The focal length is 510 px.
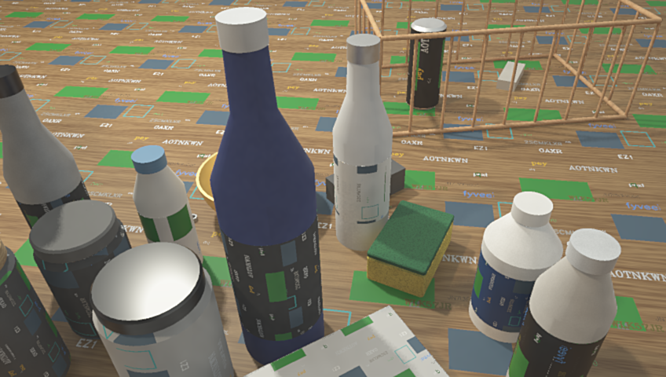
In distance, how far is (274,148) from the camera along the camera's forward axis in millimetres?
333

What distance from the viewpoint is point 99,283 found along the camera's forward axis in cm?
35.5

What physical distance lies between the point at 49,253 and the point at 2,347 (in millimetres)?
76

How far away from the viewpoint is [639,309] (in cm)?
49.2

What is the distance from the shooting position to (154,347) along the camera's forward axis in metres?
0.340

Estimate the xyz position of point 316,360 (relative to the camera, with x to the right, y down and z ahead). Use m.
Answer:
(-0.013, 0.133, 0.392)

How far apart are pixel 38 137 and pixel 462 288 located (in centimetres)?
42.5

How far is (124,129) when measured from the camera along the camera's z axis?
798mm

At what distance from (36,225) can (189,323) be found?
0.190 m

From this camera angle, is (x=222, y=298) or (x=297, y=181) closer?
(x=297, y=181)

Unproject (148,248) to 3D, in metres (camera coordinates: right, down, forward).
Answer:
(-0.139, 0.045, 0.382)

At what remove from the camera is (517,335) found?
1.508 feet

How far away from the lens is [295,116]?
814 mm

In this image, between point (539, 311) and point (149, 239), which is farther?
point (149, 239)

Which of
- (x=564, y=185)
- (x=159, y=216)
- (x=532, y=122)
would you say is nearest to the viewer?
(x=159, y=216)

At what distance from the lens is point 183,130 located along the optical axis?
0.789 metres

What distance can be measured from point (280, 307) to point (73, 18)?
1.140 metres

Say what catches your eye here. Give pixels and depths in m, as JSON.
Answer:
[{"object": "block", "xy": [507, 75], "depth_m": 0.876}, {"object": "can", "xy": [426, 64], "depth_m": 0.768}, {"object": "bottle", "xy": [513, 265], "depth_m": 0.411}]
